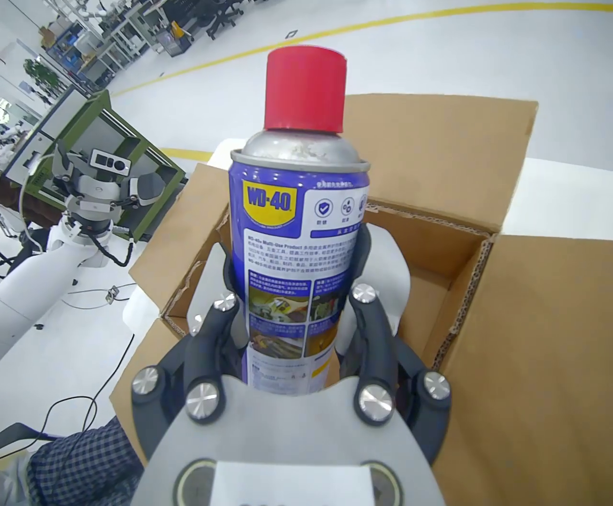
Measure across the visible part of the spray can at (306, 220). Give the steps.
True span ≈ 5.5 cm
Edges: (230, 220), (362, 220)
Span in pixels = 362 - 230 = 132 px
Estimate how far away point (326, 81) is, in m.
0.08
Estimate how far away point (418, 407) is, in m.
0.06
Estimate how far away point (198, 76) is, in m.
2.63
